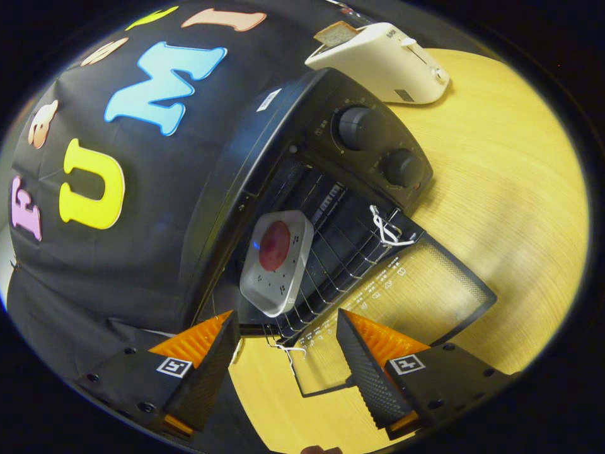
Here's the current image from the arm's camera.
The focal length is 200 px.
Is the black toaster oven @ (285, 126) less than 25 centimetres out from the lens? Yes
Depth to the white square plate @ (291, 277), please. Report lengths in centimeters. 25.2 centimetres
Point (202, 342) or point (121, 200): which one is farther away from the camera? Point (121, 200)
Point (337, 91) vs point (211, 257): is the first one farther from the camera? No
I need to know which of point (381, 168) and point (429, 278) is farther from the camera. Point (429, 278)
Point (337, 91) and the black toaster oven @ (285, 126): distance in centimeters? 4.8 centimetres
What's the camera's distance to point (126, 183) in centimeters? 41.6 centimetres
